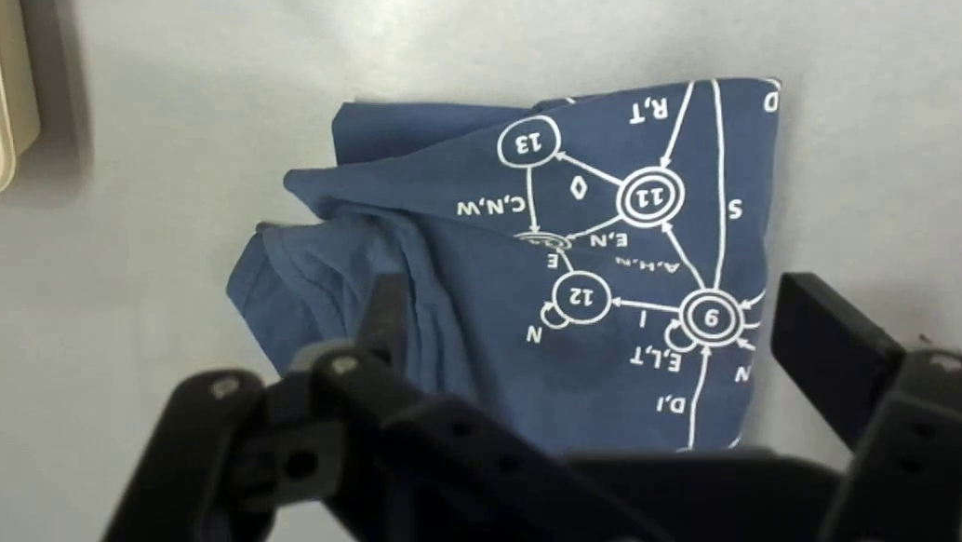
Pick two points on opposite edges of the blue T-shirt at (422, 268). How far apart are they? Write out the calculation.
Physical size ~ 27.9 cm
Edges: (232, 272), (764, 263)
Size in the image = sqrt((764 - 232)**2 + (272 - 263)**2) = 532 px
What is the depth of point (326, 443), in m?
0.115
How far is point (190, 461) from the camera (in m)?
0.092
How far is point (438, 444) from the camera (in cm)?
8.9
